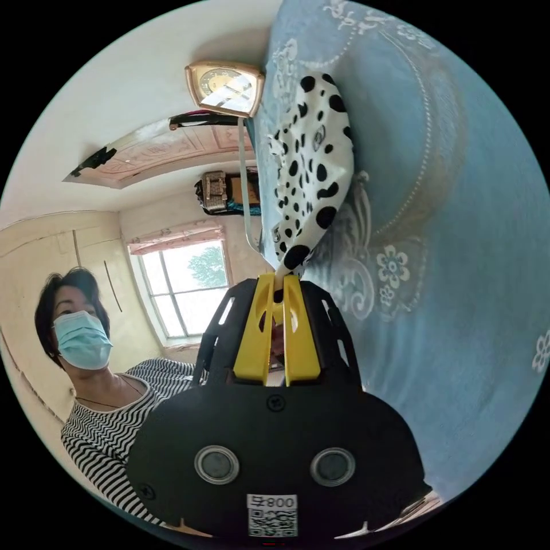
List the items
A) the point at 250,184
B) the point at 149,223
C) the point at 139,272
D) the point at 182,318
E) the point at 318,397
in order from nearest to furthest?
1. the point at 318,397
2. the point at 250,184
3. the point at 149,223
4. the point at 139,272
5. the point at 182,318

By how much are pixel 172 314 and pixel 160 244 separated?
6.605ft

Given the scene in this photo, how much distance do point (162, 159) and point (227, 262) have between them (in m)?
2.396

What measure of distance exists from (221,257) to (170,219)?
56.43 inches

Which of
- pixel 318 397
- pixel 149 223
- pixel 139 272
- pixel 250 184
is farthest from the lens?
pixel 139 272

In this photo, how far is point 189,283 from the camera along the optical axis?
3.654m

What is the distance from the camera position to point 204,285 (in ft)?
12.276

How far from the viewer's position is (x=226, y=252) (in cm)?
337.0

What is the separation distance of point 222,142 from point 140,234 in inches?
112.87

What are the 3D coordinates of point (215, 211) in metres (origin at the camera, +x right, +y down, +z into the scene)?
(-1.017, -1.110, 2.382)

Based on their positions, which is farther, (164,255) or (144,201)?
(164,255)

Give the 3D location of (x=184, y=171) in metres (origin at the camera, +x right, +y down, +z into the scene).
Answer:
(-1.328, -1.539, 1.758)

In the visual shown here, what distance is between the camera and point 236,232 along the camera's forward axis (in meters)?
3.248

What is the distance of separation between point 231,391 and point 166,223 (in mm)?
3845

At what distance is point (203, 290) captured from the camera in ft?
12.432

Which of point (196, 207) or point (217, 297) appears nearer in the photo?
point (196, 207)

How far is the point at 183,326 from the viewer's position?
398.2 centimetres

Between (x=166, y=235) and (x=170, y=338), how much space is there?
3067 millimetres

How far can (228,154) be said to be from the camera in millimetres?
1725

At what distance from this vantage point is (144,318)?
3302 millimetres

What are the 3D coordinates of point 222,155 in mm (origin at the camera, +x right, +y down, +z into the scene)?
(-742, -1658, 1709)

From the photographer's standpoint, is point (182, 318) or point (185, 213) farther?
point (182, 318)

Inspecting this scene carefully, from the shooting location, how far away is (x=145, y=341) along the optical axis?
10.320 ft
